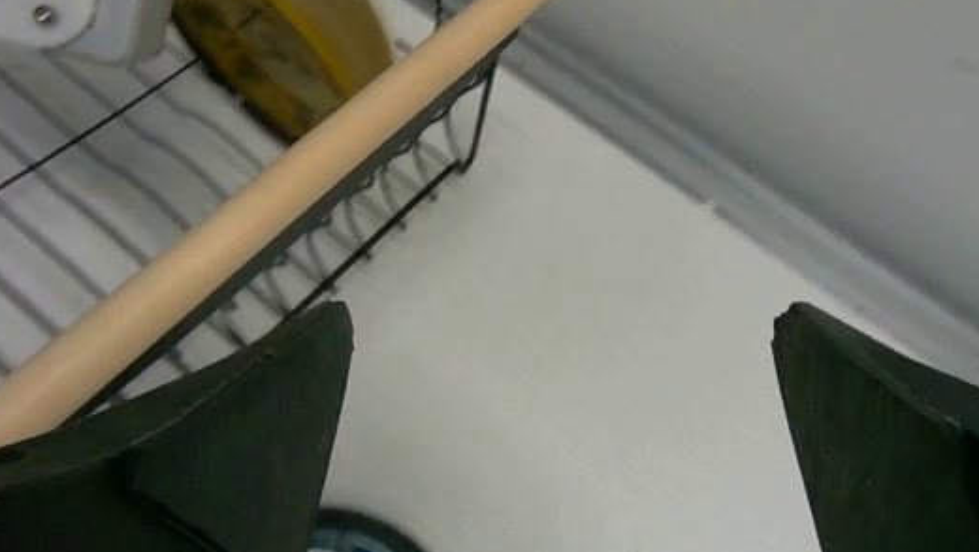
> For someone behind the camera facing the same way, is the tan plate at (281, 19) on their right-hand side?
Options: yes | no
no
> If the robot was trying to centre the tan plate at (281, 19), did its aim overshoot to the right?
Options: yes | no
yes
